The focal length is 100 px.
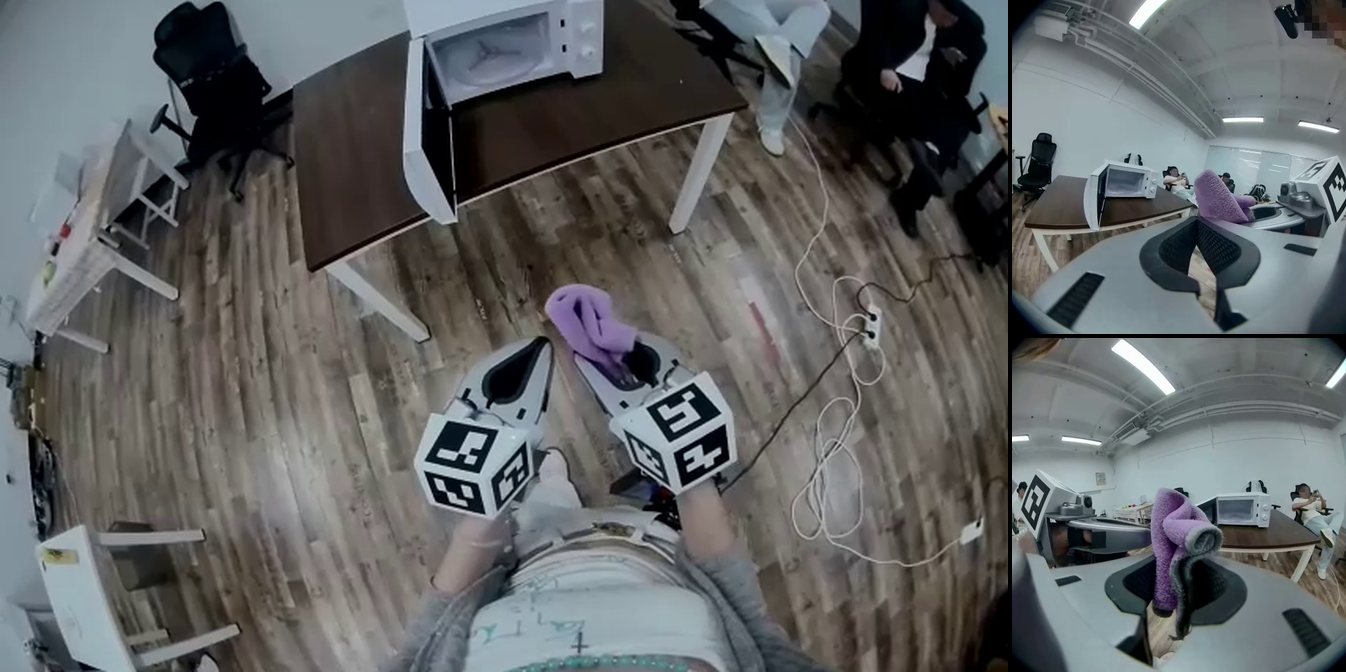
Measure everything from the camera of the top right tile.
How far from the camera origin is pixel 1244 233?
53 mm

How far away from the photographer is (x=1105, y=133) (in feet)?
6.091

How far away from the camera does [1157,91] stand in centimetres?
206.7

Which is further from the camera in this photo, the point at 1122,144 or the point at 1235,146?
the point at 1235,146

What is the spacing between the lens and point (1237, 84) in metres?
2.028

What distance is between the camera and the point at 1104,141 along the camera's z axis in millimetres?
1867

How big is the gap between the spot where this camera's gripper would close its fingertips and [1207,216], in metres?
0.013

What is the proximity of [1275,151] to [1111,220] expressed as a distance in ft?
13.830

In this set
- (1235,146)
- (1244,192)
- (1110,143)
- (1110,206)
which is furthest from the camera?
(1235,146)

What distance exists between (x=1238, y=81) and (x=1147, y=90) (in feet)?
8.294

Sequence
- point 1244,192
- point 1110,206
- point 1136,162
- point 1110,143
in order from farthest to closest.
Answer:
point 1244,192, point 1136,162, point 1110,143, point 1110,206

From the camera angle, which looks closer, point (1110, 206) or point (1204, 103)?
point (1110, 206)

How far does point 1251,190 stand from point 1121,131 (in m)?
3.417

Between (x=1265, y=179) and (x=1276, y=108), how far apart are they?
8.085ft

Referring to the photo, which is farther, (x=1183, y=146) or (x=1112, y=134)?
(x=1183, y=146)

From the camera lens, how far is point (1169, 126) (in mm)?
2973

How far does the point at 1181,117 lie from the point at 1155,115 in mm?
1035

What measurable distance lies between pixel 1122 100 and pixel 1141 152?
4.464ft

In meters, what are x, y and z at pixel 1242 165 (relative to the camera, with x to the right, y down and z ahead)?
(2.312, -0.067, 3.140)

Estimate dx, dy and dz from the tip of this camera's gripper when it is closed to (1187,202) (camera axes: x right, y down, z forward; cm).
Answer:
(6.3, 32.7, 91.1)

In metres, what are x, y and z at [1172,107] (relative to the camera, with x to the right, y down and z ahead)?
(-0.245, -1.926, 2.937)

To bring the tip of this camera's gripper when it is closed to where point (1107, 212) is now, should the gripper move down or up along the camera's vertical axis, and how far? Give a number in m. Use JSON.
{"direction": "down", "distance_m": 0.205}

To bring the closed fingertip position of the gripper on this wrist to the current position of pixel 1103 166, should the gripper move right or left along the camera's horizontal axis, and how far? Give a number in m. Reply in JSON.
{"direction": "left", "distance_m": 0.469}

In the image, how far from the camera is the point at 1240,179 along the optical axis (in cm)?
310.9

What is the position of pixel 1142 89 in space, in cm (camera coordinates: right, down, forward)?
(-101.1, -202.6, 218.2)

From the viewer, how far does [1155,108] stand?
2.548m

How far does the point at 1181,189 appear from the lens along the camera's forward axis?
1.995 m
